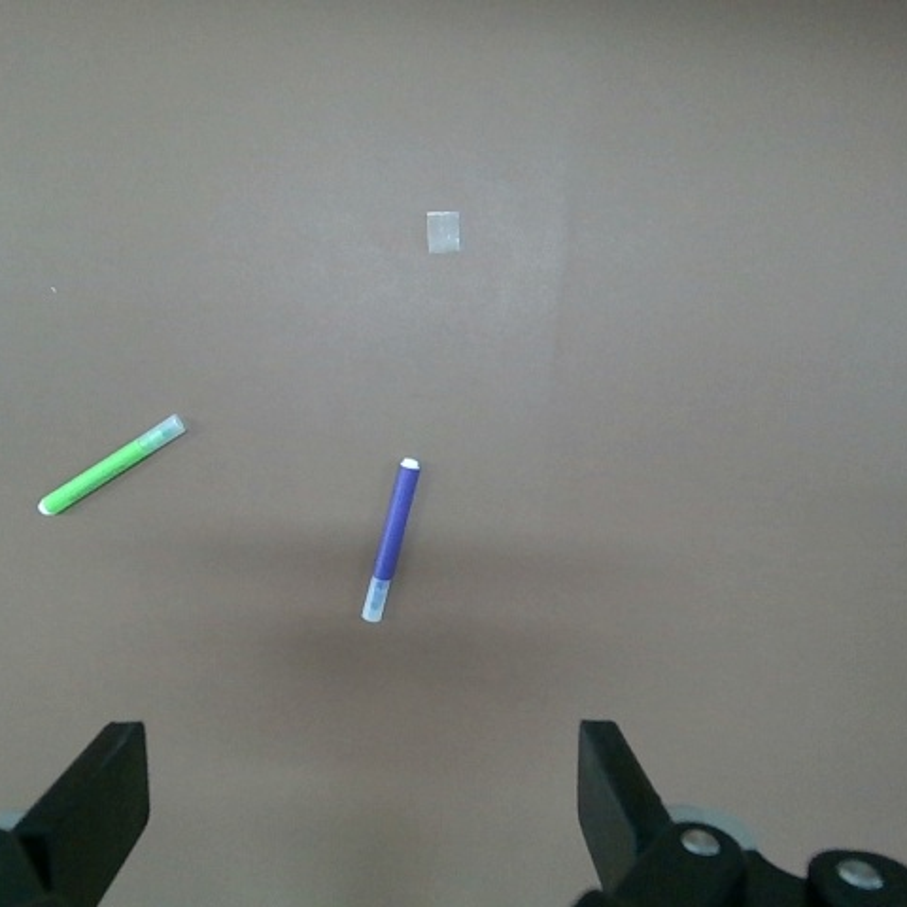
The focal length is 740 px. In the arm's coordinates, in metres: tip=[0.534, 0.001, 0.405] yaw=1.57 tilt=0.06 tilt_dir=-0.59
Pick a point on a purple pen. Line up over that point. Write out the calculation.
Purple pen: pixel (407, 477)
Where the gripper would land: (414, 469)
Gap right in the picture ~ -0.006 m
Gap up in the picture ~ -0.006 m
Picture right, in the arm's axes = (cos(yaw), sin(yaw)) = (cos(1.57), sin(1.57)) = (0.001, 1.000)
Picture up, in the arm's axes = (-sin(yaw), cos(yaw)) = (-1.000, 0.001)
Move = gap right * picture right + gap up * picture up = -0.006 * (0.001, 1.000) + (-0.006) * (-1.000, 0.001) = (0.006, -0.006) m
Target = tip + move = (0.534, 0.001) + (0.006, -0.006) = (0.540, -0.005) m
Distance to move = sqrt(0.006**2 + (-0.006)**2) = 0.008 m
Lined up before moving (within 0.02 m)? 0.008 < 0.02, so yes
